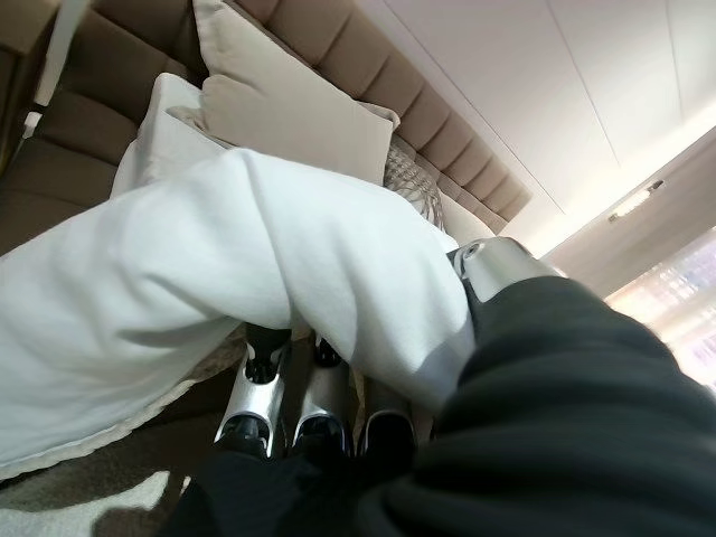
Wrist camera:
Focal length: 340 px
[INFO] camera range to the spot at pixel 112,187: 73.4 cm.
